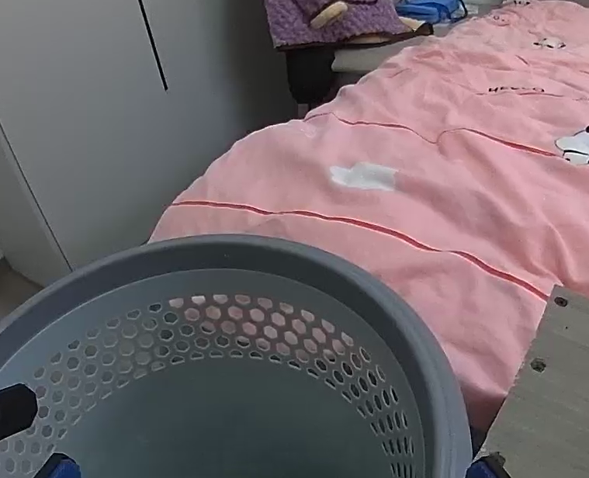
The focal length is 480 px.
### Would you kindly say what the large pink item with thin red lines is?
A bed cover

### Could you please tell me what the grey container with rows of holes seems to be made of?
Plastic

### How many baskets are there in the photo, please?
There is one basket.

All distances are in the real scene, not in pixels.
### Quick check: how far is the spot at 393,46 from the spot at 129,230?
about 966 mm

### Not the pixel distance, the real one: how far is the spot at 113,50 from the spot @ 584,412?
about 1313 mm

